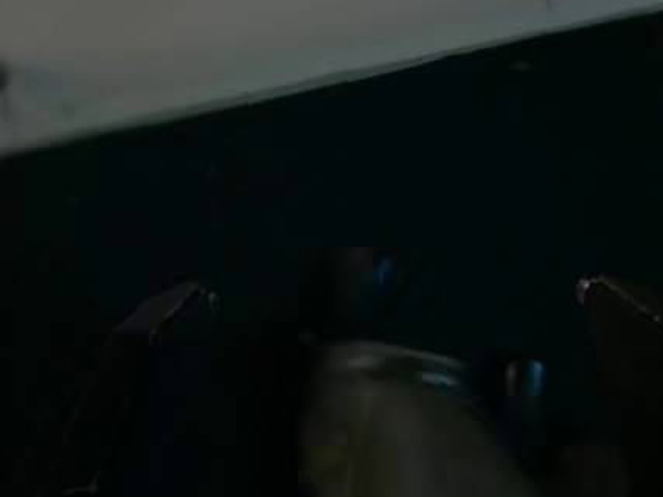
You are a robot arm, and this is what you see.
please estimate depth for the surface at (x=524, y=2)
62 cm
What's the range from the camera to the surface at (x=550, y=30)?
61 cm
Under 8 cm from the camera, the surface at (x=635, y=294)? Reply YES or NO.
NO
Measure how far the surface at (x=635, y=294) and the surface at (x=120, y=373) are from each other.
8 cm
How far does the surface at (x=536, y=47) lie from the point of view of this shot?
60 cm
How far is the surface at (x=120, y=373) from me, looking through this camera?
8 cm
